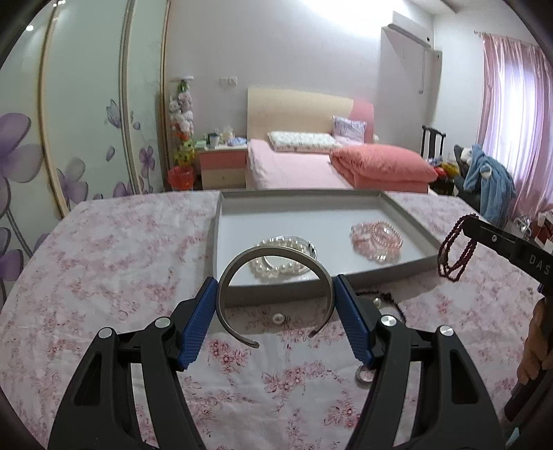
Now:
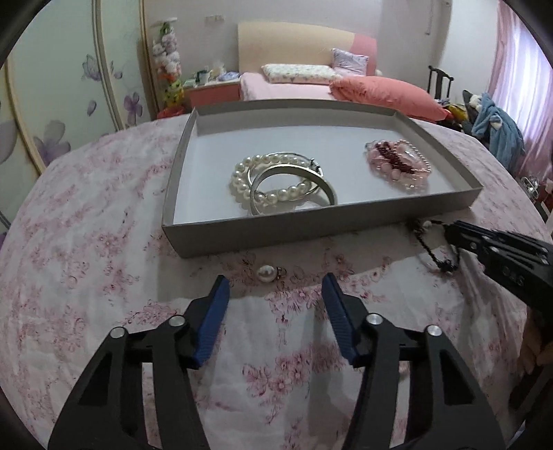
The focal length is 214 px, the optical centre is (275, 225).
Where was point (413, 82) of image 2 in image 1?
[407, 145]
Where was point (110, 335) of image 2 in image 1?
on the gripper
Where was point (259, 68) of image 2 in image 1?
[265, 134]
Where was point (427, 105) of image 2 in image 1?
[419, 168]
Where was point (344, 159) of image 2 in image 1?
[333, 241]
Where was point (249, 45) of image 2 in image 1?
[257, 110]
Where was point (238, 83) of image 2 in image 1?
[246, 150]
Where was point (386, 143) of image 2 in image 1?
[368, 224]
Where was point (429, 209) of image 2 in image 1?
[398, 274]
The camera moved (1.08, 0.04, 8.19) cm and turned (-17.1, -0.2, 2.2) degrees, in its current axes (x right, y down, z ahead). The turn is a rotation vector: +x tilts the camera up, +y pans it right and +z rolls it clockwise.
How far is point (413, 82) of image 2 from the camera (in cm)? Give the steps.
Same point in image 1: (407, 145)
Lens distortion: too large to triangulate
Depth by eye ≈ 188.8 cm
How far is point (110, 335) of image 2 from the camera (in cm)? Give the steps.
Same point in image 1: it moves with the camera, so can't triangulate
Depth by eye ≈ 5.6 cm
